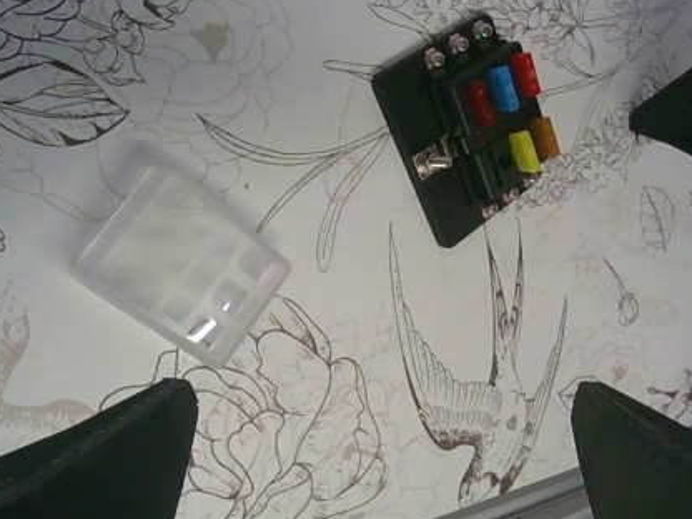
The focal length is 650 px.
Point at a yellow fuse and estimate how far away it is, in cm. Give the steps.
Position in the image: (524, 150)
Edges: (517, 131), (531, 172)
Apparent size = sqrt((531 - 517)^2 + (172 - 131)^2) = 43 px
True size: about 1.9 cm
Distance = focal length * true size / apparent size = 650 * 1.9 / 43 = 28.7 cm
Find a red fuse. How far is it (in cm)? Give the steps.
Position in the image: (524, 72)
Edges: (518, 53), (531, 96)
Apparent size = sqrt((531 - 518)^2 + (96 - 53)^2) = 45 px
True size: about 1.9 cm
Distance = focal length * true size / apparent size = 650 * 1.9 / 45 = 27.4 cm
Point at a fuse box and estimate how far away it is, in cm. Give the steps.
Position in the image: (473, 130)
Edges: (436, 37), (508, 205)
Apparent size = sqrt((508 - 436)^2 + (205 - 37)^2) = 183 px
True size: about 8.6 cm
Distance = focal length * true size / apparent size = 650 * 8.6 / 183 = 30.5 cm
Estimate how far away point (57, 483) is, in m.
0.089
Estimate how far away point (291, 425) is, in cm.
28.3
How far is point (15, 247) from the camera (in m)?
0.210
